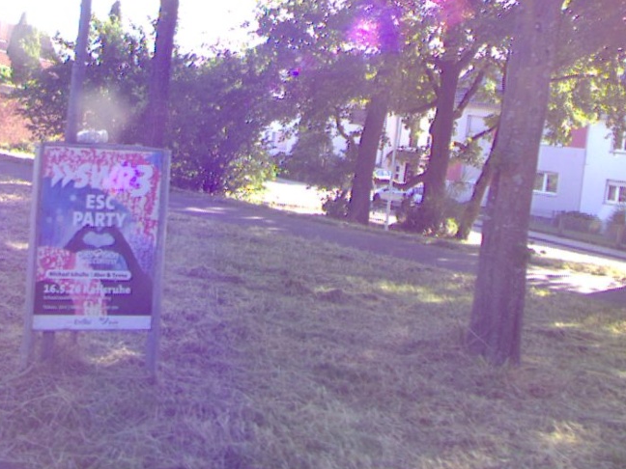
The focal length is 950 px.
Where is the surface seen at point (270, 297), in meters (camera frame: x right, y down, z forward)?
(-0.38, 0.50, 8.05)

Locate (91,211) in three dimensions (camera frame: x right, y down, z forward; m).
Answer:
(-1.11, -0.11, 4.66)

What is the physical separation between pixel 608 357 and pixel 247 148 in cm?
2112

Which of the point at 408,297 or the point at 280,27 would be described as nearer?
the point at 408,297

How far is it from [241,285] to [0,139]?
27.7 meters

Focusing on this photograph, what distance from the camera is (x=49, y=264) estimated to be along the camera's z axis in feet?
25.7

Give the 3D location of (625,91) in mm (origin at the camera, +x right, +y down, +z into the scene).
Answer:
(7449, -3390, 23721)

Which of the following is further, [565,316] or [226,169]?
[226,169]

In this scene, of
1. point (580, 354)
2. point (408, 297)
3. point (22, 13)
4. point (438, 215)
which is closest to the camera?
point (580, 354)

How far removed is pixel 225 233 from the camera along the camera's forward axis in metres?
12.9

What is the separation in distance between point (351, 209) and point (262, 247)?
1230cm

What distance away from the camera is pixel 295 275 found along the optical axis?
9.36 m

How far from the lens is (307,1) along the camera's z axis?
2942 cm

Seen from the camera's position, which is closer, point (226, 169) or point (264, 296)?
point (264, 296)

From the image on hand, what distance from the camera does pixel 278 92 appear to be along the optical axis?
2967cm

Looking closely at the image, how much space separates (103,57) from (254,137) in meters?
5.24

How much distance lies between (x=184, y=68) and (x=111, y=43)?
2.76 m

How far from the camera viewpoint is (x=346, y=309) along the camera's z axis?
7835 mm

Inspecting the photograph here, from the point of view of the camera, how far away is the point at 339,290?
901 cm

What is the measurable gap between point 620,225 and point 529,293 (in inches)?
1578

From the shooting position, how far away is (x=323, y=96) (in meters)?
23.1

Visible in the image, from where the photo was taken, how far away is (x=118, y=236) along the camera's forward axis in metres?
4.70

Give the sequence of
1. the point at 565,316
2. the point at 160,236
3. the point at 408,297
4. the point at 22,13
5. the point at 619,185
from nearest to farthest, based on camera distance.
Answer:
the point at 160,236 → the point at 408,297 → the point at 565,316 → the point at 22,13 → the point at 619,185
